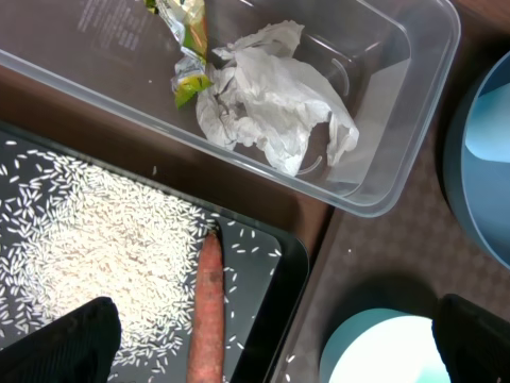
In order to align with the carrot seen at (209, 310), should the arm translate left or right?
From what I can see, left.
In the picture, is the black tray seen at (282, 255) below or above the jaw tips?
In the picture, the black tray seen at (282, 255) is above the jaw tips.
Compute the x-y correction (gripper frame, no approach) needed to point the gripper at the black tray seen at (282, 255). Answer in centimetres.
Move 0.7 centimetres to the right and 9.5 centimetres down.
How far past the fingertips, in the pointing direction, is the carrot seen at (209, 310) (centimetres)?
About 11.2 centimetres along the axis.
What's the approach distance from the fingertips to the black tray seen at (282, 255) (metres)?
Still 0.156 metres.
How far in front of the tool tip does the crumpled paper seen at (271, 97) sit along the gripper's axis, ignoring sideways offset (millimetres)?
147 millimetres along the approach axis.
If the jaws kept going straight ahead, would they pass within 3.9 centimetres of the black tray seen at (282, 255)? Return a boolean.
false
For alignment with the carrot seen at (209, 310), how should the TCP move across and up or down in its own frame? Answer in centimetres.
The in-plane displacement from the gripper axis to the carrot seen at (209, 310) amounts to 4.5 centimetres to the left and 11.1 centimetres down.
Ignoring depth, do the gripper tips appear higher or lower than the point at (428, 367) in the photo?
The gripper tips are higher in the photo.
